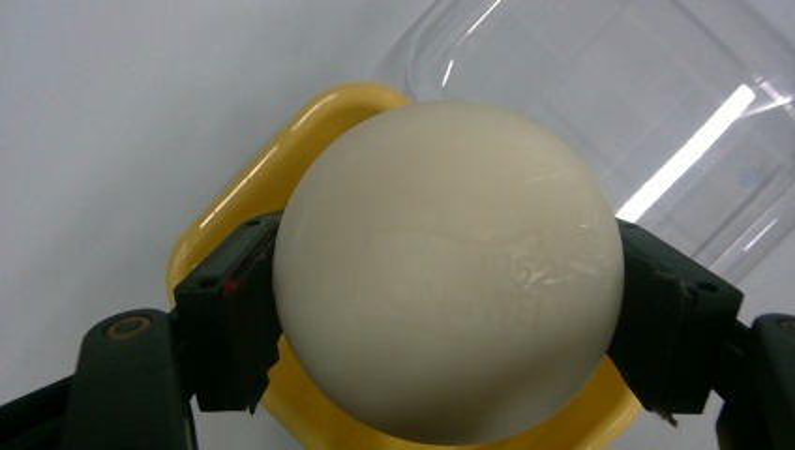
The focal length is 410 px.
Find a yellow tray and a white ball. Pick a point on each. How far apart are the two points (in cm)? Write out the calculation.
Yellow tray: pixel (595, 417), depth: about 12.0 cm
White ball: pixel (449, 269), depth: about 6.7 cm
Gap across the image: about 7.1 cm
Depth gap = 12.0 - 6.7 = 5.3 cm
Distance = sqrt(gap across the image^2 + depth gap^2) = sqrt(7.1^2 + 5.3^2) = 8.9 cm
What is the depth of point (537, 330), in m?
0.07
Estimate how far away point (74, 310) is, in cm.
15.8
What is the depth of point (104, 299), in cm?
15.7
